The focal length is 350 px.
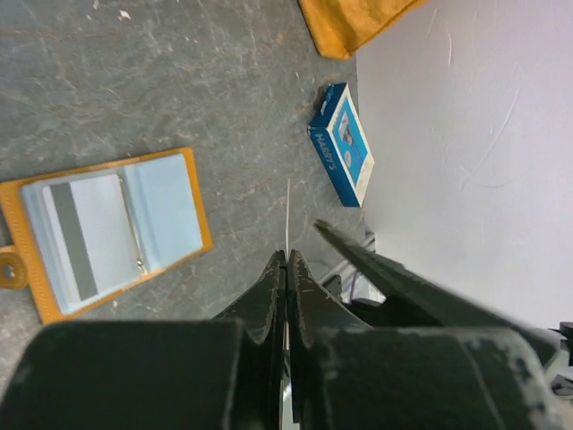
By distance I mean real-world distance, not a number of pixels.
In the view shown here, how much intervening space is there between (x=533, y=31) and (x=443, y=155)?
9.35 inches

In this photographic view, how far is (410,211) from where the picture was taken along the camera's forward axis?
749 mm

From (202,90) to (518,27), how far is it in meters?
0.549

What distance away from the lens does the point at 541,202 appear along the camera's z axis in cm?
62.8

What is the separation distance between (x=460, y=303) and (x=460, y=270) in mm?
638

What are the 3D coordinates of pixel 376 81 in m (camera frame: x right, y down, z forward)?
(0.170, -0.271, 0.703)

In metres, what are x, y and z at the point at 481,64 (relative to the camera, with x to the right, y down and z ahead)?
(0.335, -0.269, 0.614)

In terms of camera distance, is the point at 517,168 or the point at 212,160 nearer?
the point at 212,160

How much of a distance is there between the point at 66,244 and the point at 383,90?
0.633 m

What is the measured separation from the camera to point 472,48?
24.17 inches

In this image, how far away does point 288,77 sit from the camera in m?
0.484

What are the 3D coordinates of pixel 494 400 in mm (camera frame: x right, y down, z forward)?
(17, 16, 29)

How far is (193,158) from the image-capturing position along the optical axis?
0.348 m

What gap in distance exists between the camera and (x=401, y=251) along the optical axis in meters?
0.787

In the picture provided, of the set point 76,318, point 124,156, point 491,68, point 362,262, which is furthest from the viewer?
point 491,68

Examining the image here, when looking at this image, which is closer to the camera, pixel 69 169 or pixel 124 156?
pixel 69 169

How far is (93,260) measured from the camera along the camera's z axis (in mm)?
259

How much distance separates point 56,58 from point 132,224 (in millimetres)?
129

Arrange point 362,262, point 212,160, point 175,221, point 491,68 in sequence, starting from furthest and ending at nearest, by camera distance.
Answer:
1. point 491,68
2. point 212,160
3. point 175,221
4. point 362,262

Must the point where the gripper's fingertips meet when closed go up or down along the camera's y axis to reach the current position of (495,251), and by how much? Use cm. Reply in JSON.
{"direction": "down", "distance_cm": 5.0}

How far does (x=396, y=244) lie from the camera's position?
0.788 metres

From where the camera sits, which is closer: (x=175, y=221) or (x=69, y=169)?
(x=69, y=169)

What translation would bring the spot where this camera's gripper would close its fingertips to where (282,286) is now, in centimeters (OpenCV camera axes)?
(-0.1, 0.1, -4.3)

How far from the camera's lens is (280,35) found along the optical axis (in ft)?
1.522

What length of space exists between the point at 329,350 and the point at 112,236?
0.276 meters

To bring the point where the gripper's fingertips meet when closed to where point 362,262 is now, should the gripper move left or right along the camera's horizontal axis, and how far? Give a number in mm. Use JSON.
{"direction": "right", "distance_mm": 38}

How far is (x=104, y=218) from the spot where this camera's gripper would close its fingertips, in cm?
18.1
